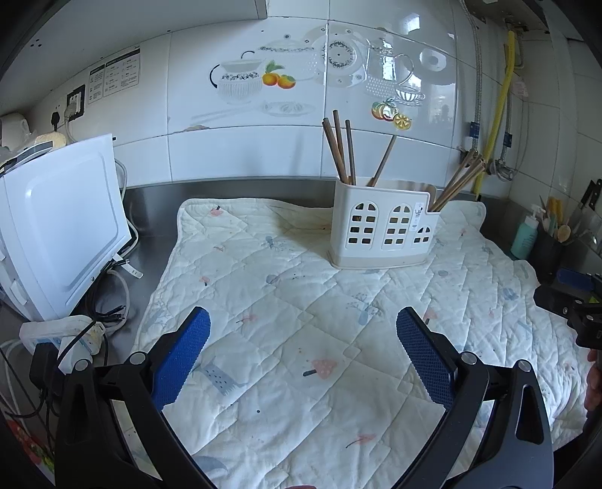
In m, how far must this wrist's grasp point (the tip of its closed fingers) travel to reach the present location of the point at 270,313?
0.173

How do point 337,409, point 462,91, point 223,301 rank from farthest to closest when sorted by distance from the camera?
point 462,91 → point 223,301 → point 337,409

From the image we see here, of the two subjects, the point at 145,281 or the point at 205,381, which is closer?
the point at 205,381

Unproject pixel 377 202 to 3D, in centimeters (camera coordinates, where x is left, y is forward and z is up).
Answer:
(-11.0, 33.0, 6.2)

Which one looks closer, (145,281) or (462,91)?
(145,281)

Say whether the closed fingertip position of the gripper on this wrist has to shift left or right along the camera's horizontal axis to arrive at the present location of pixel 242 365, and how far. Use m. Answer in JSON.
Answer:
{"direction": "left", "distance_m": 0.065}

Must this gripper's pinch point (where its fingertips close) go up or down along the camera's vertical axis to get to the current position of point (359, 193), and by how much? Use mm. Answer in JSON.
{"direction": "up", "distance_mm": 107}

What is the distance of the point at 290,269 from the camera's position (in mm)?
375

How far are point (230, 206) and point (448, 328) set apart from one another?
1.450 ft

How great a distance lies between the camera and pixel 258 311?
291 millimetres

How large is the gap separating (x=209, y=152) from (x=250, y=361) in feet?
1.314

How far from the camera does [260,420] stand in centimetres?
16.4

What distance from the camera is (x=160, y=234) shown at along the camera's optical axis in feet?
1.561

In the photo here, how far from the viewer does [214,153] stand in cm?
43.0

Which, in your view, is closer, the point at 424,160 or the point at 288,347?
the point at 288,347

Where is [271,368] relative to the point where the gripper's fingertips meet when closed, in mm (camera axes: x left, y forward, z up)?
(33, 88, -97)

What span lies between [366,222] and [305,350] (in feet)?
0.681

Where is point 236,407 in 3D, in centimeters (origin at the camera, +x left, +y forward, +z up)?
(6.3, 17.3, -15.6)

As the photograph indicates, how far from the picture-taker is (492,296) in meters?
0.310

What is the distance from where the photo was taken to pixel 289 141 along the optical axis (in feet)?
1.433

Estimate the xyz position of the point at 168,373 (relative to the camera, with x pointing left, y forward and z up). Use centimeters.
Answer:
(4.8, 6.3, -4.7)

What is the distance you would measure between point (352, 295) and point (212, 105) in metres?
0.436

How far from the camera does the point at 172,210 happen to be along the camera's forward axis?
18.07 inches

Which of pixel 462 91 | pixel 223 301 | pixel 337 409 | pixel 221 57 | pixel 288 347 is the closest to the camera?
pixel 337 409

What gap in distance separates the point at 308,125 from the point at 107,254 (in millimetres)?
470

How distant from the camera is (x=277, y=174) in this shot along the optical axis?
0.469m

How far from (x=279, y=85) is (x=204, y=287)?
39.1 centimetres
